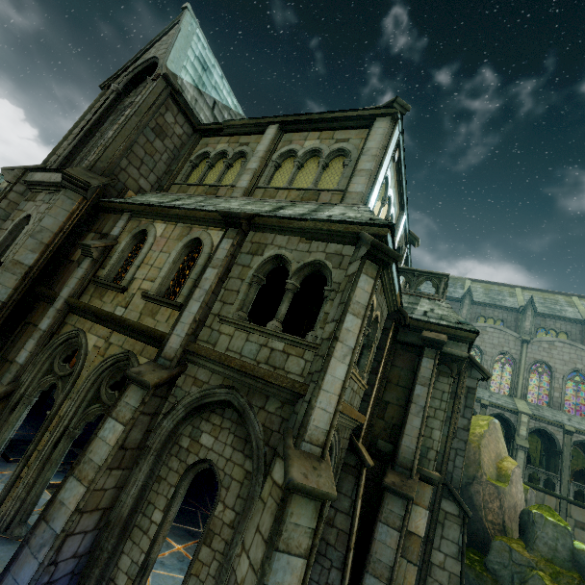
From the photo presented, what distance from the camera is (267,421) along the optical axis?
18.4 feet

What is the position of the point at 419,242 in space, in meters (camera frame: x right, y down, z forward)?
(6.32, -2.48, 15.29)

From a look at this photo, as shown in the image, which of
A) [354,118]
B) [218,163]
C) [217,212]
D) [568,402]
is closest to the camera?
[217,212]

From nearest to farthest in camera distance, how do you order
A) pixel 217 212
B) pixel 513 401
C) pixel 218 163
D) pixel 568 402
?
pixel 217 212 < pixel 218 163 < pixel 513 401 < pixel 568 402

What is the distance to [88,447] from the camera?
5.88m

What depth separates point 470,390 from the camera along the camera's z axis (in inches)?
413

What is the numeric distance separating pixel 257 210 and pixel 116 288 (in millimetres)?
4512

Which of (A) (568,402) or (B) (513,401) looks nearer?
(B) (513,401)

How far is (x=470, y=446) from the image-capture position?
12861 millimetres

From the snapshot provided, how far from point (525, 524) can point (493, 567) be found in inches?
74.5

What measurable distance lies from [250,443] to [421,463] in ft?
18.5

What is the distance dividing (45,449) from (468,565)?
12.7 m

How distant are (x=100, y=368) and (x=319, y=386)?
5730 mm

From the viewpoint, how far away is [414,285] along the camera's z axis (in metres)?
12.1

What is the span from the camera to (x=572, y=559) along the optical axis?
8.78m

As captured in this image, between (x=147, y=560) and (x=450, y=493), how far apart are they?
334 inches

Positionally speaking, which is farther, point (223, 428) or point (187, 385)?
point (187, 385)

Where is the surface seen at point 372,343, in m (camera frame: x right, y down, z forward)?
(2.26, 1.44, 8.61)

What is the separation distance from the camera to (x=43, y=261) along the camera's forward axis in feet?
31.6

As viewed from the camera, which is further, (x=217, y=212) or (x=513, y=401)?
(x=513, y=401)

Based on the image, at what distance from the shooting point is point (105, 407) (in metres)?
7.19

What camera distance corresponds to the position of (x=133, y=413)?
598 centimetres

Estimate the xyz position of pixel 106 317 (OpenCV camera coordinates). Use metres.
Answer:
(-4.86, 0.64, 8.11)
